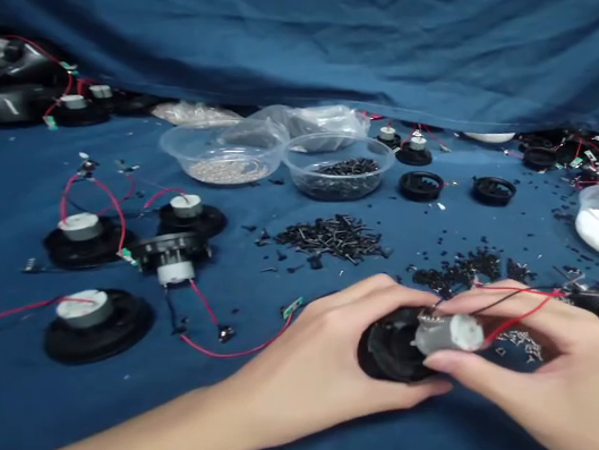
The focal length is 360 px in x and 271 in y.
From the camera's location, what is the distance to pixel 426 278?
1.158 feet

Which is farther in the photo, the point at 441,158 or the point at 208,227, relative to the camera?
the point at 441,158

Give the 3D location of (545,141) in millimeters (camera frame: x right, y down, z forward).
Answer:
(432, -190, 541)

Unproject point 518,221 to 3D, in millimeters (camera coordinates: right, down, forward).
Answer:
(268, 3, 409)

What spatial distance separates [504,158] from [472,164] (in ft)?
0.237

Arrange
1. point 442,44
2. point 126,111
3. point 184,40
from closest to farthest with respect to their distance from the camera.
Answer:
point 442,44 < point 184,40 < point 126,111

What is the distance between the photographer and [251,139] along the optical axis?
0.562 m

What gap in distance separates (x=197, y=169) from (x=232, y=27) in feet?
0.891

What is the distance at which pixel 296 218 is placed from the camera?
43.3 centimetres

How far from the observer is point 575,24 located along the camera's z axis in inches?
14.60

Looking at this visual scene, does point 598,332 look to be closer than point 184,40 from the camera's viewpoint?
Yes

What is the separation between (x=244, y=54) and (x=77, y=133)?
263 mm

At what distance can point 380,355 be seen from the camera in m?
0.234

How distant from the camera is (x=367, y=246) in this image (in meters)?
0.390

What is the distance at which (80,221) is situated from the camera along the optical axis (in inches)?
15.21

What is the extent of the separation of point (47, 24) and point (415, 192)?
592mm

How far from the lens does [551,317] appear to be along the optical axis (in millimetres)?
168

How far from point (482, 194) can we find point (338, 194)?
0.191 metres

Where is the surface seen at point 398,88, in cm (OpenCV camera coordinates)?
(14.1, -27.6, 50.6)

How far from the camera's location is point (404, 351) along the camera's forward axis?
0.774 feet

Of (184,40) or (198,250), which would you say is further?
(184,40)

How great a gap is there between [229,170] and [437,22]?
40.0 centimetres

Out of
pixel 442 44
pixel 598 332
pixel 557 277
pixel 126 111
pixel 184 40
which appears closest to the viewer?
pixel 598 332
